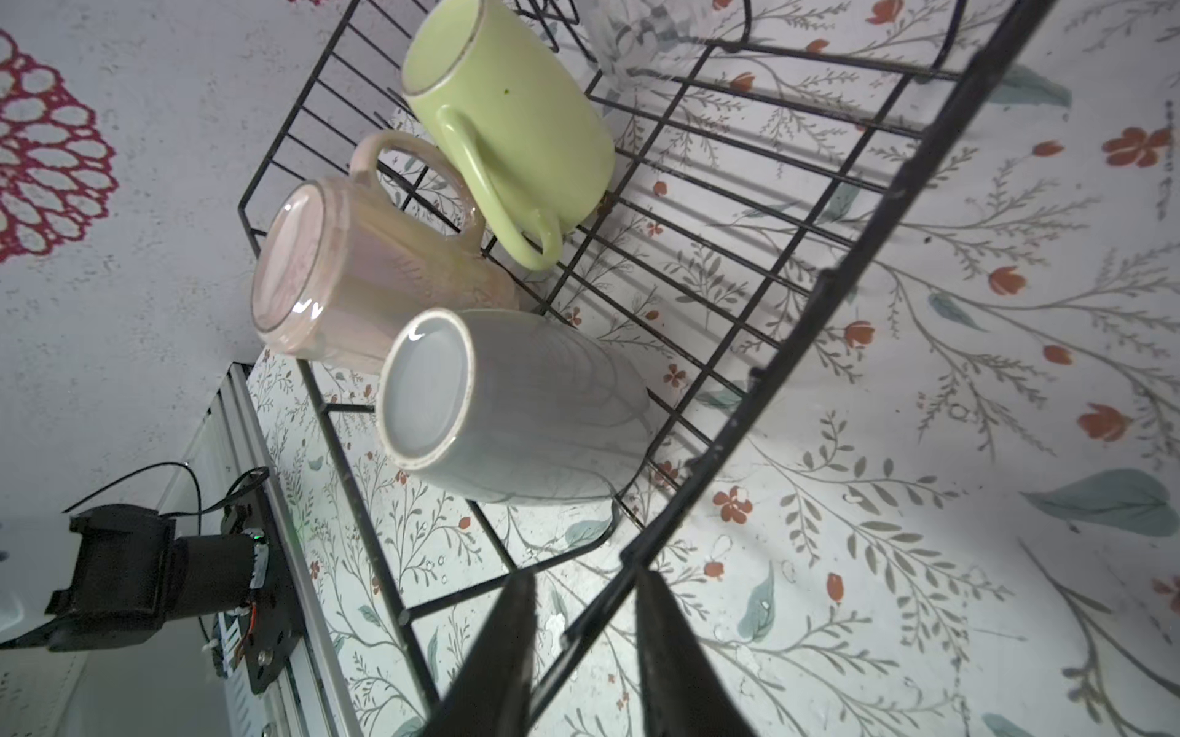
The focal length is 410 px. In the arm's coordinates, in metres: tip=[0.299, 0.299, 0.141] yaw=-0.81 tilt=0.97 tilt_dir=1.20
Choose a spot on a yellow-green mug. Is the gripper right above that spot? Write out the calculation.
Yellow-green mug: at (498, 101)
Where the gripper would land: (598, 589)
Gap right in the picture ≈ -0.048 m
Gap up in the picture ≈ 0.186 m
Picture right, in the arm's axes = (cos(yaw), sin(yaw)) = (cos(-0.81), sin(-0.81)) = (0.689, -0.724)
Picture up, in the arm's axes = (-sin(yaw), cos(yaw)) = (0.724, 0.689)
Move = gap right * picture right + gap up * picture up = -0.048 * (0.689, -0.724) + 0.186 * (0.724, 0.689) = (0.102, 0.163) m
New position = tip + move = (0.299, 0.299) + (0.102, 0.163) = (0.401, 0.462) m
Distance to move = sqrt(0.102^2 + 0.163^2) = 0.192 m
Lined up (within 0.02 m)? 0.192 >= 0.02, so no
